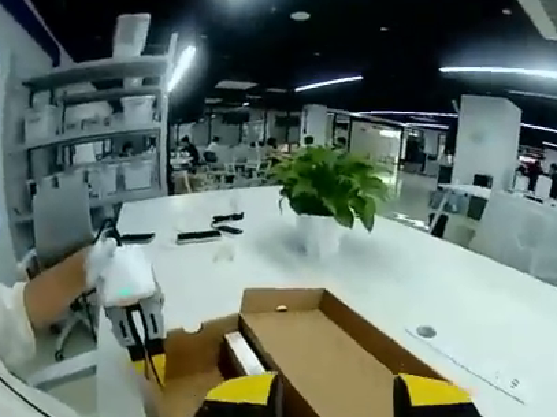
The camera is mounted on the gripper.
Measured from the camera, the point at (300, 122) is 5757 mm away.
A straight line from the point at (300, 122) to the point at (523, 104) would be 4530 mm long.
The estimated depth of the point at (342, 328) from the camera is 422 mm.
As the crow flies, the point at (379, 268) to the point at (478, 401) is 508 mm.
